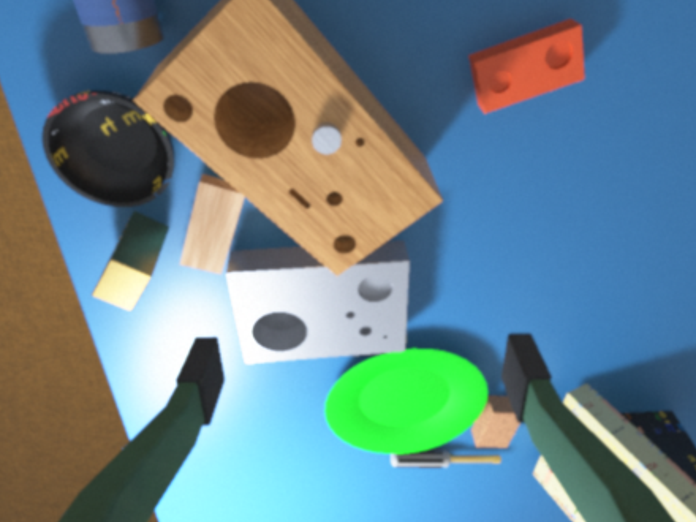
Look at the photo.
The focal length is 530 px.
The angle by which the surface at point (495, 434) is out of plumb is 90°.
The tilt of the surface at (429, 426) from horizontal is 19°.
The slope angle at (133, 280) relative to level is 1°.
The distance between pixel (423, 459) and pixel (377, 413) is 10 centimeters.
